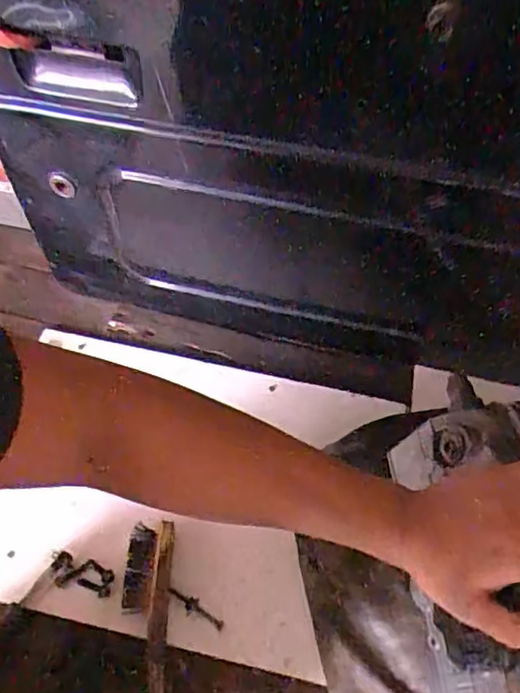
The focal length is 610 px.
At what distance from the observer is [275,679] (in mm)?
629

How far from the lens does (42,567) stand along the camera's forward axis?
67.3 centimetres

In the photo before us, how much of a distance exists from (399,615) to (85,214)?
0.586 meters

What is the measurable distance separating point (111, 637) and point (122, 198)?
49.6 cm

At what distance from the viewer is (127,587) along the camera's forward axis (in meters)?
0.670

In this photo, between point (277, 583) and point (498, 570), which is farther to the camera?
point (277, 583)

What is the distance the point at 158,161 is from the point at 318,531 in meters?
0.428

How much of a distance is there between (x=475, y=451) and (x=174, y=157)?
414 millimetres

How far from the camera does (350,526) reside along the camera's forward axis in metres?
0.407

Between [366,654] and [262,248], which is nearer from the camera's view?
[366,654]

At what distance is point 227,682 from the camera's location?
0.633 meters

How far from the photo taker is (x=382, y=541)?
0.402m

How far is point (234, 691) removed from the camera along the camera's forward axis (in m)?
0.631

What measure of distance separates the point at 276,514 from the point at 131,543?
1.112 ft

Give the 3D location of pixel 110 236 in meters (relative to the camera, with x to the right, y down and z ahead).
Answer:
(-0.194, -0.142, 0.791)

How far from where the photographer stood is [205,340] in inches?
34.82

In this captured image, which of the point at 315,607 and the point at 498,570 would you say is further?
the point at 315,607

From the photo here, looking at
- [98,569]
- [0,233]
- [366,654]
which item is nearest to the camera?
[366,654]

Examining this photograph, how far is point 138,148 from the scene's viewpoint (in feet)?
2.073

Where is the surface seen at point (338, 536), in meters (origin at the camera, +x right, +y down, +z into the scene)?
(0.053, 0.129, 0.408)

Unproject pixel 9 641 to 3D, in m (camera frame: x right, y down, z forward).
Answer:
(-0.270, 0.318, 0.649)

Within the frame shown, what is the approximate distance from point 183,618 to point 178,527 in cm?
9.7

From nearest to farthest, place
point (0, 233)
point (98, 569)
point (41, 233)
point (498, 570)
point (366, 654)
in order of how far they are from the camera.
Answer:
point (498, 570)
point (366, 654)
point (98, 569)
point (41, 233)
point (0, 233)
